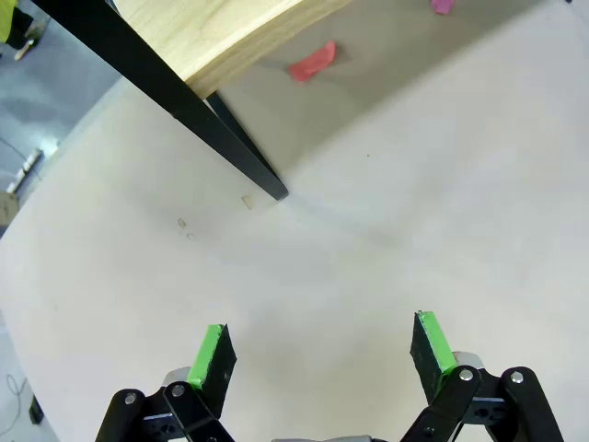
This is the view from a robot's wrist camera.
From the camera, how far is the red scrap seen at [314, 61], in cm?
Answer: It's about 26.4 cm away.
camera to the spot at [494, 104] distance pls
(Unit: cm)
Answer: About 23.2 cm.
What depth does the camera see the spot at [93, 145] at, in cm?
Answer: 30.1 cm or so.
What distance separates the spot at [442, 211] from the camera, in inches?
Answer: Approximately 9.1 in.
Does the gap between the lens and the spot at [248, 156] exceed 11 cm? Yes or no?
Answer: Yes.
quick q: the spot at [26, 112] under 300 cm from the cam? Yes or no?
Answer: Yes.
